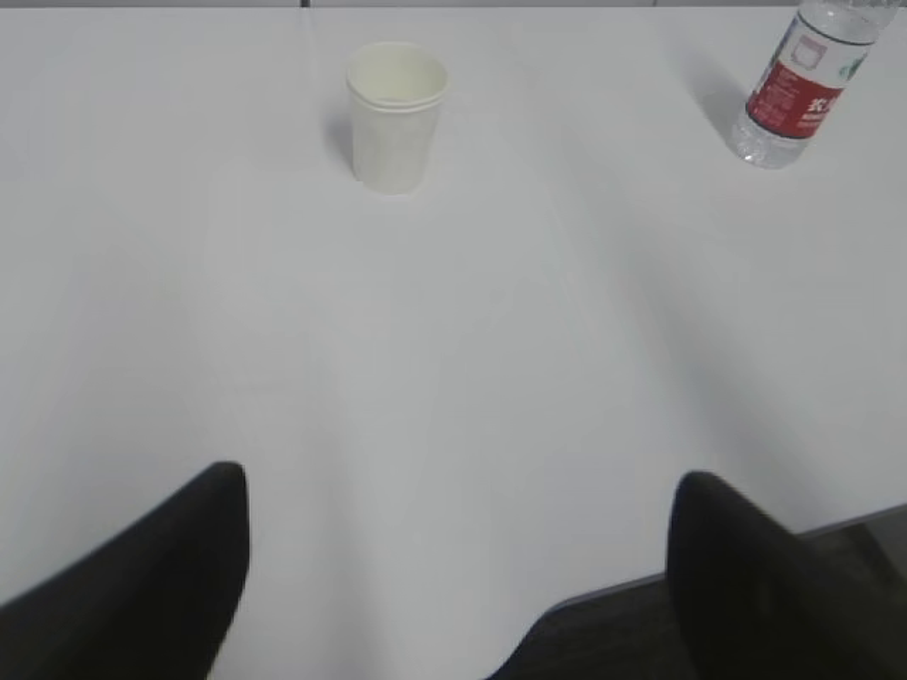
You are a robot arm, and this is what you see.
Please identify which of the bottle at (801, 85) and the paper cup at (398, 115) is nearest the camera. The paper cup.
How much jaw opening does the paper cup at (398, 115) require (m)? 0.057 meters.
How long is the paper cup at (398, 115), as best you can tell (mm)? 101 millimeters.
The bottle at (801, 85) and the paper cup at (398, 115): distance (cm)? 30.3 centimeters.
